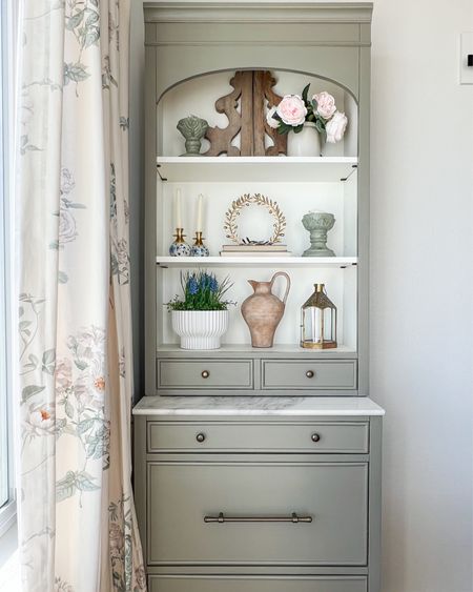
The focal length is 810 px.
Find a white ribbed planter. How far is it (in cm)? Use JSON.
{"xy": [200, 327], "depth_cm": 260.7}
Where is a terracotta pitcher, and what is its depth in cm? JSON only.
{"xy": [264, 310], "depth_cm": 266.2}
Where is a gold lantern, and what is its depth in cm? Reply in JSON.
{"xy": [319, 321], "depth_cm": 267.3}
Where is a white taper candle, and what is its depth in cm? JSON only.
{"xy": [178, 209], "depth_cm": 273.8}
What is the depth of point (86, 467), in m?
2.03
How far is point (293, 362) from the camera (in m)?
2.56
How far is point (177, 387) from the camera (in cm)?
256.4
